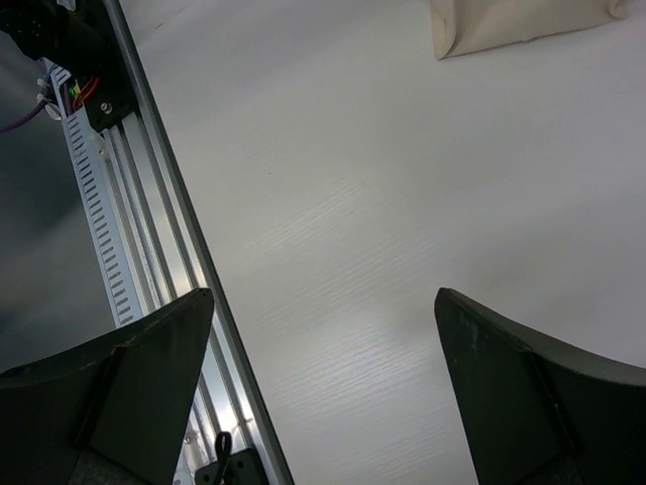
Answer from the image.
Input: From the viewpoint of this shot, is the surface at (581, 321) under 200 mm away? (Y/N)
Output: N
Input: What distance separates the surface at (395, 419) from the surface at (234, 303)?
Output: Approximately 187 mm
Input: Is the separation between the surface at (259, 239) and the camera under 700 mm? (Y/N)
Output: Y
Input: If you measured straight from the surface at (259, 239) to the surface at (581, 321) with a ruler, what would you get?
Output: Approximately 288 mm
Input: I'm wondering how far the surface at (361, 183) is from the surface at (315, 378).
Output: Approximately 185 mm
